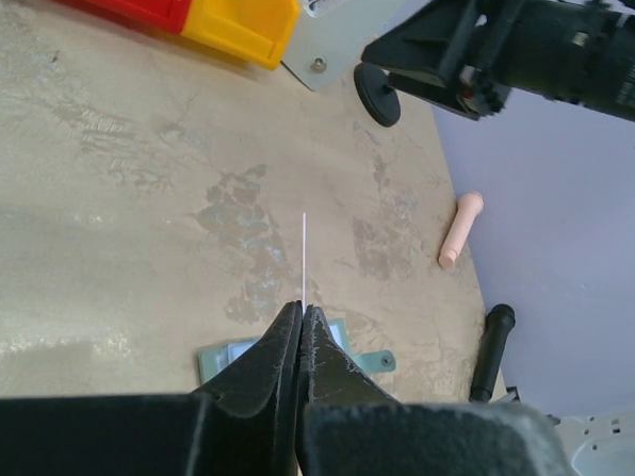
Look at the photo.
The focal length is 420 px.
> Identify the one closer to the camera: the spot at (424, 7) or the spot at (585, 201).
That would be the spot at (424, 7).
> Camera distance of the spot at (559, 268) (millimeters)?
It's about 729 millimeters away.
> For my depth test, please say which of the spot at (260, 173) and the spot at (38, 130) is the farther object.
The spot at (260, 173) sits farther back.
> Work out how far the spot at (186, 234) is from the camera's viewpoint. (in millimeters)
About 346 millimeters from the camera.
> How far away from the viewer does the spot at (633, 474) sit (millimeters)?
About 383 millimeters.
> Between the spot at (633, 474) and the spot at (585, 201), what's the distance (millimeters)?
roughly 467 millimeters
